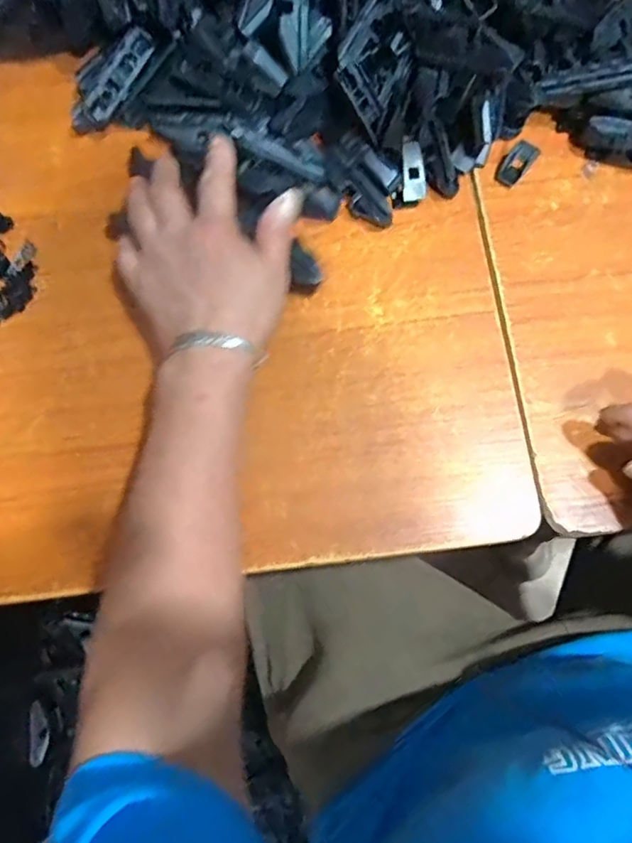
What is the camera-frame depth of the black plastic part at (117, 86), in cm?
41.8
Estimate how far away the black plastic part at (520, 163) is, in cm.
42.1
